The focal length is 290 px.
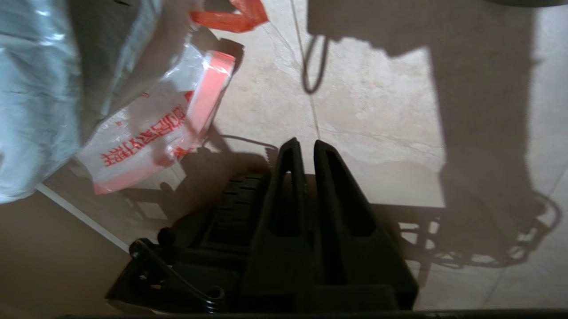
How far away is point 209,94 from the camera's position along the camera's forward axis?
0.351 meters

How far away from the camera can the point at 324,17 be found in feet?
0.983

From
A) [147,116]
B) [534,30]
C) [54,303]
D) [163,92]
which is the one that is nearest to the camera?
[534,30]

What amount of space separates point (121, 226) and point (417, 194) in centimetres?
79.7

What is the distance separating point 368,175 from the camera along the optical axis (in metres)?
0.445

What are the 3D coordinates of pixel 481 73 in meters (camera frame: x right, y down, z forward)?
(0.209, -0.091, 0.300)

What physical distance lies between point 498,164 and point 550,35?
0.554 feet

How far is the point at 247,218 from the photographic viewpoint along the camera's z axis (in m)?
0.401

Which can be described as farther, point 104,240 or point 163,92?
point 104,240

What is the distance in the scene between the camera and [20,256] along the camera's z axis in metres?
0.720

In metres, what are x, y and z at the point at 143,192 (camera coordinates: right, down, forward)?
(-0.323, 0.075, 0.658)

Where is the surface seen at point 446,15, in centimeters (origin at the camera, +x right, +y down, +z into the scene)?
(15.6, -13.9, 27.1)

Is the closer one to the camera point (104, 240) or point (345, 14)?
point (345, 14)

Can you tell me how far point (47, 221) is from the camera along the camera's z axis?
77.1cm

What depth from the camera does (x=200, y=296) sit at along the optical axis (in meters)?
0.319

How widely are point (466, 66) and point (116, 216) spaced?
86.4cm

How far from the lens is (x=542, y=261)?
19.38 inches

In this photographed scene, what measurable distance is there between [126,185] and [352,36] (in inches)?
18.37

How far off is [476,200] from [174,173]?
532 millimetres

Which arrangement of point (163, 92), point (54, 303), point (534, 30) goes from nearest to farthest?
point (534, 30)
point (163, 92)
point (54, 303)

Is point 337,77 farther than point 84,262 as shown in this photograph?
No

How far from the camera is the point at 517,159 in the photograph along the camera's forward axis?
1.184 ft

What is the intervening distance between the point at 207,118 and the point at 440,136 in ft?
1.020
